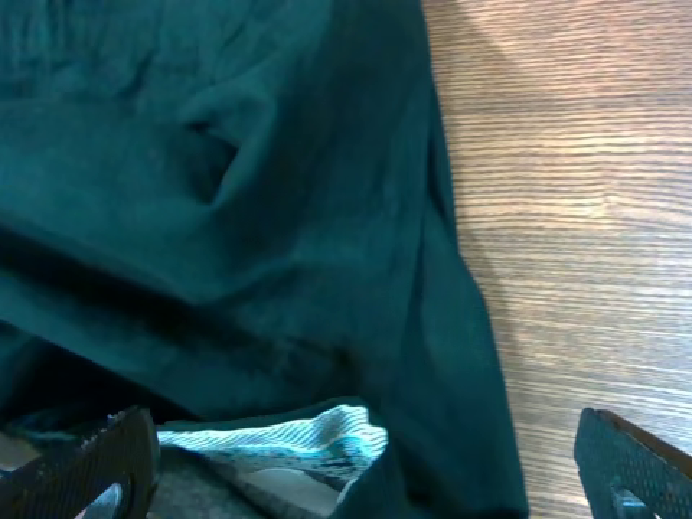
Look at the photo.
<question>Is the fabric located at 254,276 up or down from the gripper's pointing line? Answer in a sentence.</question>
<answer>To aim directly at the fabric located at 254,276, the end effector must shift, in its own frame, down.</answer>
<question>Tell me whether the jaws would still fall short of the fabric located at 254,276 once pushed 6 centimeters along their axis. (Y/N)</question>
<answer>Y.</answer>
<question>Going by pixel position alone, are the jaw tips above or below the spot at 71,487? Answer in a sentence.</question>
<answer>In the photo, the jaw tips are above the spot at 71,487.</answer>
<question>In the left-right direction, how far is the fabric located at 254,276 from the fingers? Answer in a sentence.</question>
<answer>I need to move sideways to line up with the fabric located at 254,276, and the move is 58 millimeters left.</answer>
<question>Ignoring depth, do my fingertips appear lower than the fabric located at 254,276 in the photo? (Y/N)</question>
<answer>Y.</answer>
